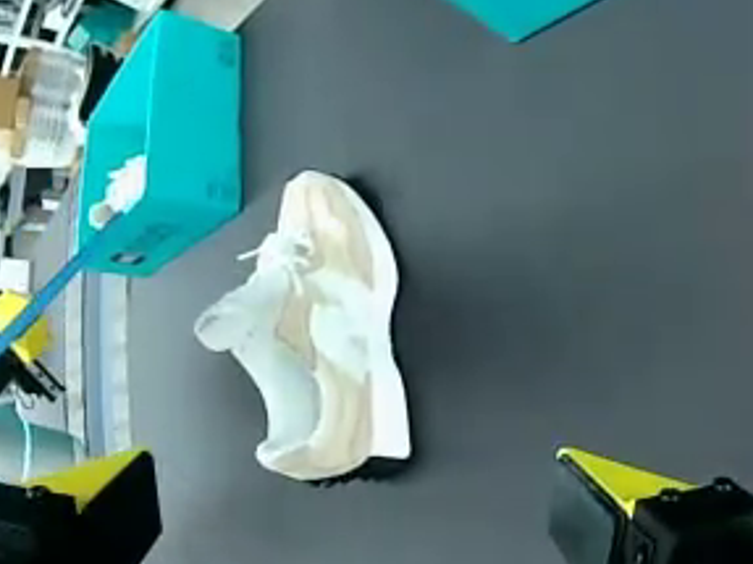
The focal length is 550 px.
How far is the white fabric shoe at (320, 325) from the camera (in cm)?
46.4
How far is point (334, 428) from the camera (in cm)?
41.4
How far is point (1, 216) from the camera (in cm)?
411.8
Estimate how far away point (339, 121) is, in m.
0.579
